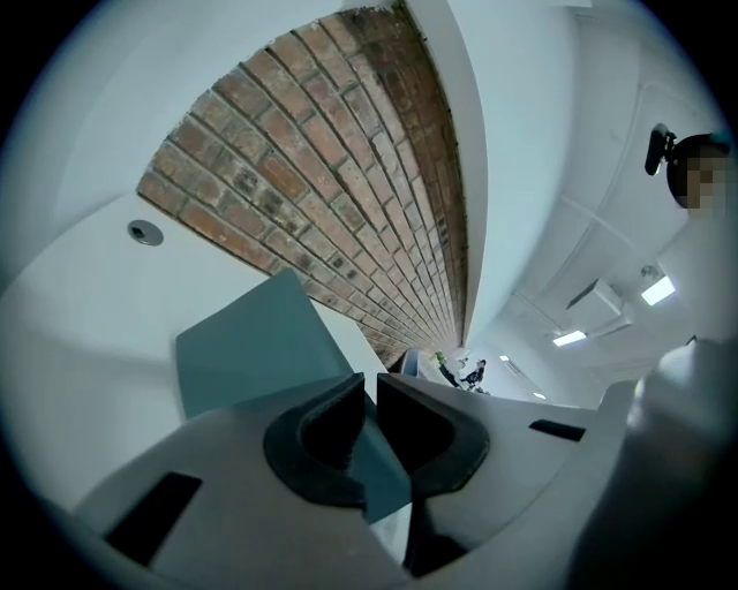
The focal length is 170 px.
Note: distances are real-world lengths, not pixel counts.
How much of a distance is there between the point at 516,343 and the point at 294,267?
4909mm

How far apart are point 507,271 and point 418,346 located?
3.753ft

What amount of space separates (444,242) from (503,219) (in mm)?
299

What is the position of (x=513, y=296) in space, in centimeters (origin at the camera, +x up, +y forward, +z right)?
(-7.0, 295.2, 293.1)

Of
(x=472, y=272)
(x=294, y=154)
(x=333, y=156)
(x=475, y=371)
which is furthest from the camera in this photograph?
(x=475, y=371)

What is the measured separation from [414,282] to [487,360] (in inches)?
181.74

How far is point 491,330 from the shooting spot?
374.6 centimetres

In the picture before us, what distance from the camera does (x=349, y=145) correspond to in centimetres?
32.9

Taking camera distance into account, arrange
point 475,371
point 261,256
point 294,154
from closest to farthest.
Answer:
point 294,154 < point 261,256 < point 475,371

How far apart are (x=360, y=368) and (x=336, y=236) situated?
0.379 meters

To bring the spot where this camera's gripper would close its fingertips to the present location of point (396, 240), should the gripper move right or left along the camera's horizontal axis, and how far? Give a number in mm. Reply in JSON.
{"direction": "right", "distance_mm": 89}

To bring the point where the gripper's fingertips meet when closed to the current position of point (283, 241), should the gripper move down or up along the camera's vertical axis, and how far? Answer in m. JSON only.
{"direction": "up", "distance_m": 0.181}

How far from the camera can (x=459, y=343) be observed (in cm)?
392.1

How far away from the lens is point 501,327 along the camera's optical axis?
353.2cm

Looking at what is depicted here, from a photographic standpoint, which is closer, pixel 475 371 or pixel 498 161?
pixel 498 161

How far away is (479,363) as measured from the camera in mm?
3989

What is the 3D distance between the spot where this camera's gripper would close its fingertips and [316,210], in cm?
40.4

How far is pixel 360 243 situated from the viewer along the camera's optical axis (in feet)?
1.744

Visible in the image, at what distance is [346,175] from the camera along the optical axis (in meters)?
0.374

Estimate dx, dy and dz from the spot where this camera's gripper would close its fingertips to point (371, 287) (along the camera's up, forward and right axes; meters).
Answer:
(0.077, 0.592, 0.004)

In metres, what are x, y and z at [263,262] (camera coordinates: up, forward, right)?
(0.079, 0.399, -0.266)

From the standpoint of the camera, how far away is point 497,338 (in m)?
3.710

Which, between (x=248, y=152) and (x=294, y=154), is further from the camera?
(x=294, y=154)

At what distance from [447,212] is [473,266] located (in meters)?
0.468

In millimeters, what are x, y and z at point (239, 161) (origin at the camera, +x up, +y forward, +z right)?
(250, 239, -246)

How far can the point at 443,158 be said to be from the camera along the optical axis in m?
0.467

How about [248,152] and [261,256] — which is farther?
[261,256]
